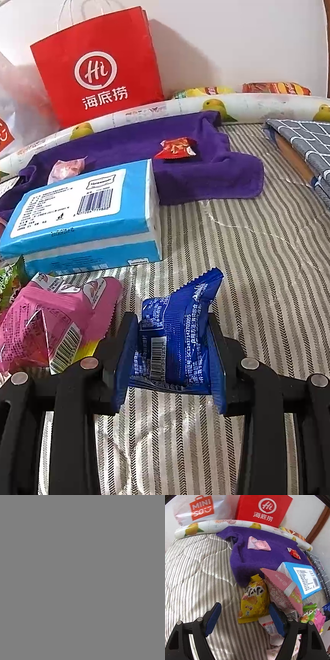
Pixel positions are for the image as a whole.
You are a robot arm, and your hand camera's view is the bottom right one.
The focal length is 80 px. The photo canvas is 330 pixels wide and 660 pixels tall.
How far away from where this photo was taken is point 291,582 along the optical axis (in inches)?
3.74

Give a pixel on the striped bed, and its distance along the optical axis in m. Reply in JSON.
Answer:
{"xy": [189, 571], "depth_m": 0.147}

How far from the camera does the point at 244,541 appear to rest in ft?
0.823

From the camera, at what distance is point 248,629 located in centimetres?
11.5

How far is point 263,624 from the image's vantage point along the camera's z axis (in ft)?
0.371

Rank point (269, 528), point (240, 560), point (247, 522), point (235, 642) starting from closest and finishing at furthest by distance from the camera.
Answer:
point (235, 642), point (240, 560), point (247, 522), point (269, 528)

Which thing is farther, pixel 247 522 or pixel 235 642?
pixel 247 522

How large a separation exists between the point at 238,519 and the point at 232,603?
1.121 feet

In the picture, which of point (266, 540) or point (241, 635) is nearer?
point (241, 635)

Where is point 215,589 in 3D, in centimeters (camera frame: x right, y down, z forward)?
(-6.3, 2.2, 14.3)

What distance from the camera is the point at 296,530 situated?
0.475m

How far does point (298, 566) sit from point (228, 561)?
173mm

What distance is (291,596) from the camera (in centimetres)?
8.3

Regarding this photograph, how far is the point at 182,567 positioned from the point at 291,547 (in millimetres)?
446

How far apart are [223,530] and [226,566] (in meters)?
0.162

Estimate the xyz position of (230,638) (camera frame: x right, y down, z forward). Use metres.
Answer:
(-0.029, 0.102, 0.099)

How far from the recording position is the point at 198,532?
8.45 inches

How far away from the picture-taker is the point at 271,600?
109 mm
